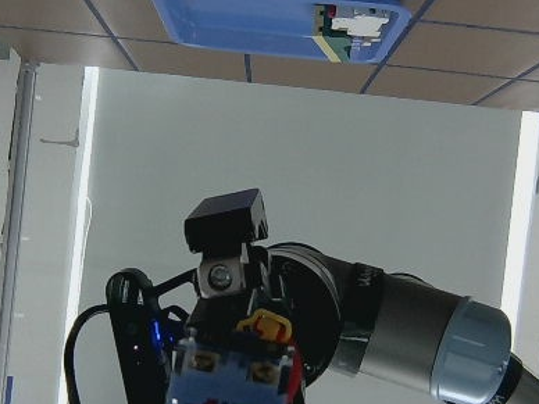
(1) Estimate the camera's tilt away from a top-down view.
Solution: 87 degrees
